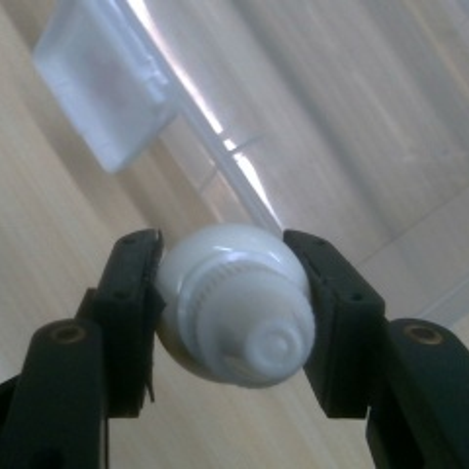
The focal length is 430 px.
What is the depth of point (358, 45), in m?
0.270
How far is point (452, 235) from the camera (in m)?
0.271
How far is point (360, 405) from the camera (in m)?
0.077
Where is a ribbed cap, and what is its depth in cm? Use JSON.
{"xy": [233, 294], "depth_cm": 7.4}
